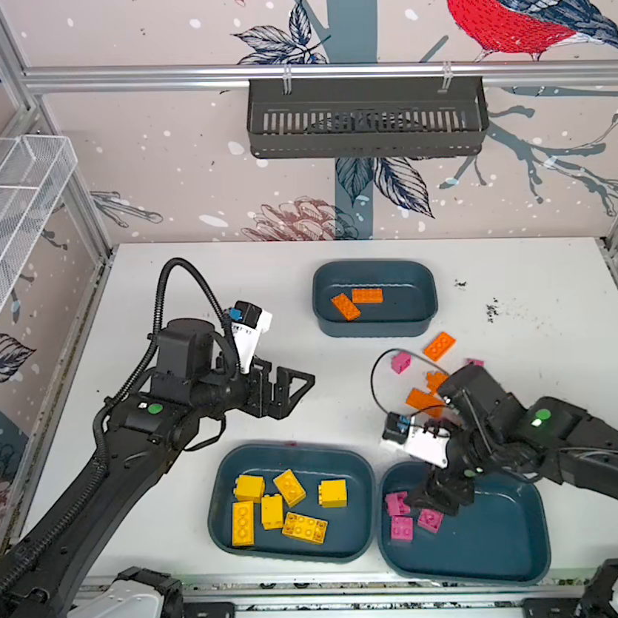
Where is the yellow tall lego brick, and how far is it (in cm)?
(272, 505), 84.2 cm
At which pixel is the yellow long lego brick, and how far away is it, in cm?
(243, 513), 85.1 cm
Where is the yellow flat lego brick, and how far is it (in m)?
(286, 483), 0.876 m
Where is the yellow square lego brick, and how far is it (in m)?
(332, 493), 0.850 m
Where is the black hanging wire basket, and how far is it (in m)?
(315, 118), 1.103 m
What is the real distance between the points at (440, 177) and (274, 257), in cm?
41.5
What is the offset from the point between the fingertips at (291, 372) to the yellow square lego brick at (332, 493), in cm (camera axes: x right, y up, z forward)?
6.2, -19.8, 4.5
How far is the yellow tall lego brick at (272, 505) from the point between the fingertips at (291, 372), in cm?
22.0
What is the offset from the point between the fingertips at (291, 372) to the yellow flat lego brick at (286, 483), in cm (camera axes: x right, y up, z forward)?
-1.3, -19.2, 7.1
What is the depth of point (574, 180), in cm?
117.3
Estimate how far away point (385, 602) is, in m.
0.780
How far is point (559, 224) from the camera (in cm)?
125.6
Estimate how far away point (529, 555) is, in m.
0.803
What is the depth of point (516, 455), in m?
0.587
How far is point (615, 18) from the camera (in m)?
0.919
